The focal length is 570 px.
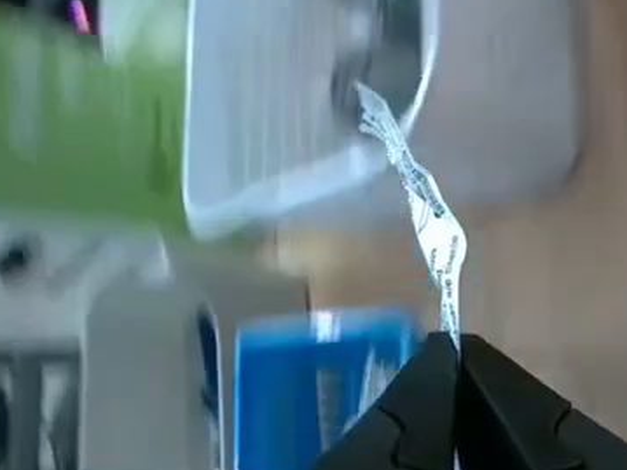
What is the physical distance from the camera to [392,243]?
267mm

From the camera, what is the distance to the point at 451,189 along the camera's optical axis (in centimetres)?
17.7

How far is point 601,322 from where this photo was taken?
173mm

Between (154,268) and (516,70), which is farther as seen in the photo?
(154,268)

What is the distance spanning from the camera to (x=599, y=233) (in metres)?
0.178

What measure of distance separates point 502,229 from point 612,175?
1.88 inches

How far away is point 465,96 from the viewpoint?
0.143 metres

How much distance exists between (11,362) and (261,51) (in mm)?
2984

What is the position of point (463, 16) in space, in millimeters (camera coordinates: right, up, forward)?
(39, 56, 143)

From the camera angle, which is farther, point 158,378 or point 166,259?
point 158,378

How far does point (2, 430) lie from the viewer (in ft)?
9.272

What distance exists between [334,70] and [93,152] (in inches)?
5.02

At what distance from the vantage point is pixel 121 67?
32.5 cm

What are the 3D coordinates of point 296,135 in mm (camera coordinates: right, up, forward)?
(-7, 47, 280)

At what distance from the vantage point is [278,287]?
31.1cm

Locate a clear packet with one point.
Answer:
(427,229)

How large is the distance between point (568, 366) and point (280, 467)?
137mm

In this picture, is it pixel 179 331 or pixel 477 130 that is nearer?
pixel 477 130
